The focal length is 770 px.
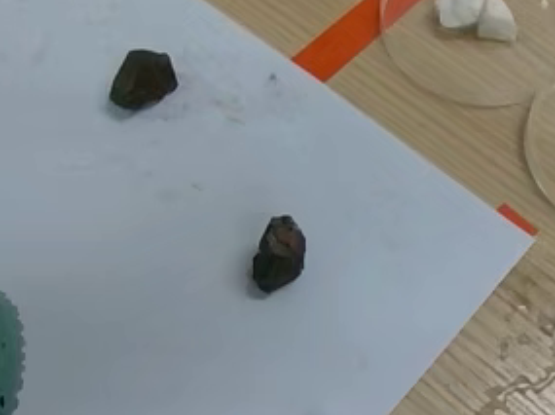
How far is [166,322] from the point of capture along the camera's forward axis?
0.988ft

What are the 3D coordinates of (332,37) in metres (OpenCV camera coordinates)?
(0.027, -0.080, 0.373)

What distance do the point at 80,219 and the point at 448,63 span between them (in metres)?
0.182

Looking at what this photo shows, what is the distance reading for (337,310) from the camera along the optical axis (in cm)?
30.2

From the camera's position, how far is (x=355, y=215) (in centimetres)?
32.4

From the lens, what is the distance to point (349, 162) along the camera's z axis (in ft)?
1.108

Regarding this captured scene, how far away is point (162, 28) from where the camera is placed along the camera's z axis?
1.235ft

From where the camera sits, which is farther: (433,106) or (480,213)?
(433,106)

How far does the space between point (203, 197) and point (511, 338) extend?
140mm

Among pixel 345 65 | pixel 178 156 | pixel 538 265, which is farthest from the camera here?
pixel 345 65

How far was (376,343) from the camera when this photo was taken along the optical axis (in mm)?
295

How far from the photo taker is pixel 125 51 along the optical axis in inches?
14.54

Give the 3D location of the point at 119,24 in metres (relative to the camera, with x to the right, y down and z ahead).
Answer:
(-0.072, -0.084, 0.378)

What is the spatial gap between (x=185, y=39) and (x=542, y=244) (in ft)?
0.617

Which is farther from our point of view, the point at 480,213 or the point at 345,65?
the point at 345,65

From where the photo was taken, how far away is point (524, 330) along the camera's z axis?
0.296m

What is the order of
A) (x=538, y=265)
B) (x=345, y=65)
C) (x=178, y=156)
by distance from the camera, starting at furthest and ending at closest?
(x=345, y=65) → (x=178, y=156) → (x=538, y=265)

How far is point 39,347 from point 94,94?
0.390 feet

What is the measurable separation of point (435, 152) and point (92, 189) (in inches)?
5.80

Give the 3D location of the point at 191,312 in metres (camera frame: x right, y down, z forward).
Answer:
(-0.033, 0.041, 0.303)

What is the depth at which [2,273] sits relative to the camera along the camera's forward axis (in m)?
0.312

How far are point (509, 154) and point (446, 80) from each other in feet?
0.158

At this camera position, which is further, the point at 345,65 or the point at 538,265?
the point at 345,65
